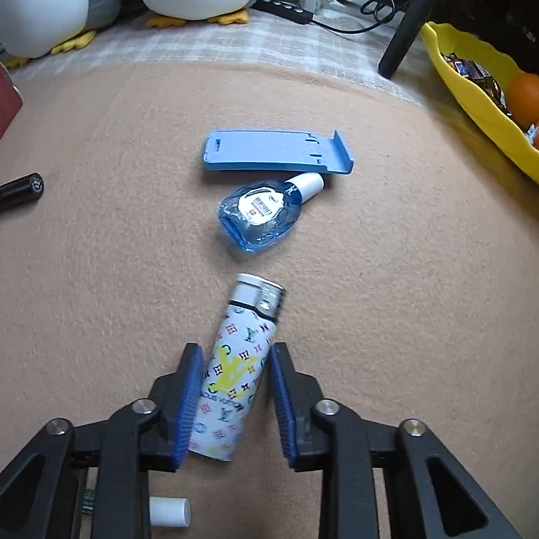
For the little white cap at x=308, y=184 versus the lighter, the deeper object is the little white cap.
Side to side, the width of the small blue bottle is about 2.7 centimeters.
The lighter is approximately 2.3 centimeters in width.
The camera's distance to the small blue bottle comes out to 12.6 centimeters.
